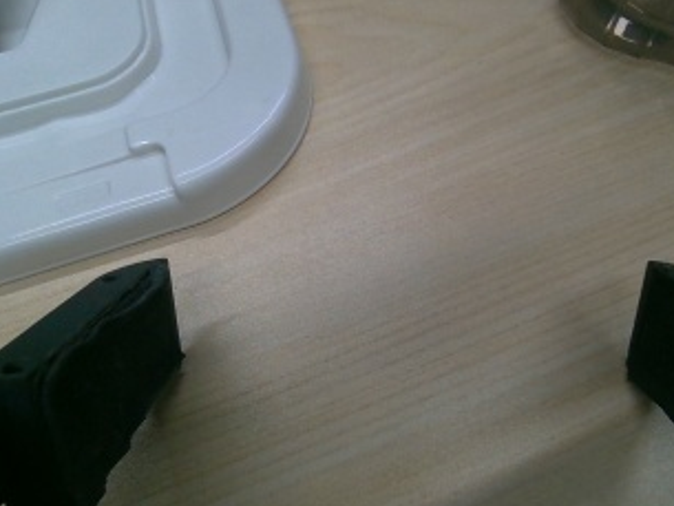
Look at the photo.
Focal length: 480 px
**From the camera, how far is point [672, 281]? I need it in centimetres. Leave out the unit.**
7.3

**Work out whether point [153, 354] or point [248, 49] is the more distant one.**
point [248, 49]

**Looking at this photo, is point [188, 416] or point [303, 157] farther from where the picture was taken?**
point [303, 157]

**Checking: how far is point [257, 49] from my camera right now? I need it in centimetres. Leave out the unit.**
12.4

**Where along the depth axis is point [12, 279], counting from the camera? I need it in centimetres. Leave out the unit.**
11.0

